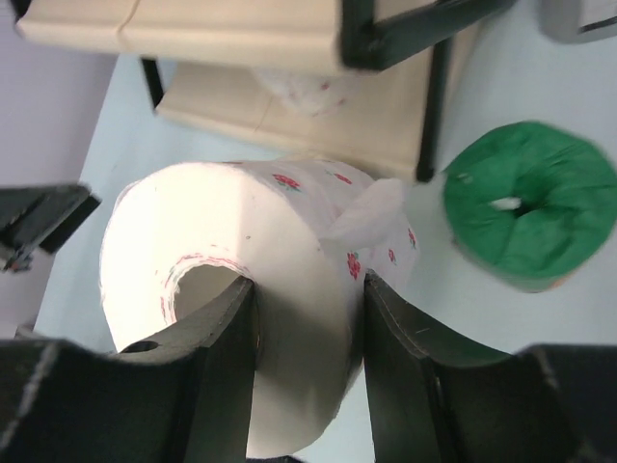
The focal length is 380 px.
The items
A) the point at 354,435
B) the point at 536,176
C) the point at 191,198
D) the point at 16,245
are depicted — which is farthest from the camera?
the point at 354,435

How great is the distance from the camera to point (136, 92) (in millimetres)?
716

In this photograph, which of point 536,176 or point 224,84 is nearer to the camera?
point 536,176

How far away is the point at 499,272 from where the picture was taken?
26.6 centimetres

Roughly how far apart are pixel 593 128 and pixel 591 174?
143 mm

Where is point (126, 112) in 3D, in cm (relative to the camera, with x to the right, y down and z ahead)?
(-35.7, -23.3, 71.8)

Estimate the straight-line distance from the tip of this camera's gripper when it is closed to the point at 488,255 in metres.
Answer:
0.161

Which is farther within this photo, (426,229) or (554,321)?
(426,229)

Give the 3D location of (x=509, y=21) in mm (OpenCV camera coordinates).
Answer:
(209, -225, 396)

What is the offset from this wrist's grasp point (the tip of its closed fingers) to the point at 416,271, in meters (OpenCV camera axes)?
(0.108, 0.022, 0.237)

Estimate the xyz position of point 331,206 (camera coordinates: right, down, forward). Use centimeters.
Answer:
(0.7, -1.0, 14.4)

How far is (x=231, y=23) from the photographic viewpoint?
254 millimetres

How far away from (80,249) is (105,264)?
2.093 ft

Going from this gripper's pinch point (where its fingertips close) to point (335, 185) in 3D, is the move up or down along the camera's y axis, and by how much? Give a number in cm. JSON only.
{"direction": "up", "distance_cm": 3.8}

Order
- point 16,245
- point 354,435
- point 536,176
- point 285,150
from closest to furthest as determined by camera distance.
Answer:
1. point 536,176
2. point 16,245
3. point 354,435
4. point 285,150

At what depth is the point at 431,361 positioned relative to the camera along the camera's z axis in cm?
6.1

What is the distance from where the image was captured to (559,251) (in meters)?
0.232

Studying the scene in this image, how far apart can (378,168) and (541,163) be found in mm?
184

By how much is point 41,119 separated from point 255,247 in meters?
0.792

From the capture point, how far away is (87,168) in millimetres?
743

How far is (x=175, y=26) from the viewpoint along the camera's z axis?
0.287 meters

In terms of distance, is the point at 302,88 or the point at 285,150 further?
the point at 285,150

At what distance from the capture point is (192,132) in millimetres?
608

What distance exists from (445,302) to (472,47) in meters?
0.276

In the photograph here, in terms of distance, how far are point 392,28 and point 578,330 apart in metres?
0.284

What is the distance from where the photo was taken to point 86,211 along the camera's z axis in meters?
0.419

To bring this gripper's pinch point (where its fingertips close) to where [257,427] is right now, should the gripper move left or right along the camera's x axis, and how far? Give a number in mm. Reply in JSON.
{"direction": "left", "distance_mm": 19}
